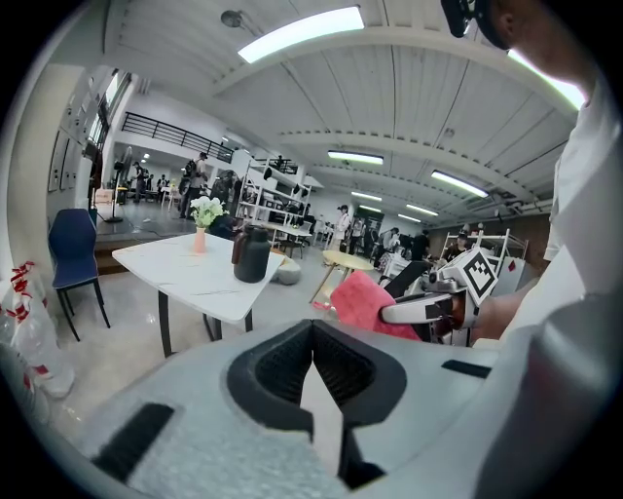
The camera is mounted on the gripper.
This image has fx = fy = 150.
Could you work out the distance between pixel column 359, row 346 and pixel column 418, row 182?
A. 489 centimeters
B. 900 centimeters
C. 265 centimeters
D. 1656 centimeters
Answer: A.
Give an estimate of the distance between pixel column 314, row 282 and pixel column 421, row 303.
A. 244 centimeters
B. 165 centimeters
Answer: A.
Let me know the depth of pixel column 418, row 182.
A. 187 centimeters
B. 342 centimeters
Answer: B.
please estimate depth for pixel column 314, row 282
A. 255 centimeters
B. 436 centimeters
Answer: A.
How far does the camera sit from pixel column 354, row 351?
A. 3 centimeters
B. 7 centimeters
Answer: B.
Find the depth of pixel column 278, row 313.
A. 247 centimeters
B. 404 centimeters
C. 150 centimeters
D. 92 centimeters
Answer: C.
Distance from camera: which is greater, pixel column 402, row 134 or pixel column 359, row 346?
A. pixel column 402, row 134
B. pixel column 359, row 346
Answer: A.
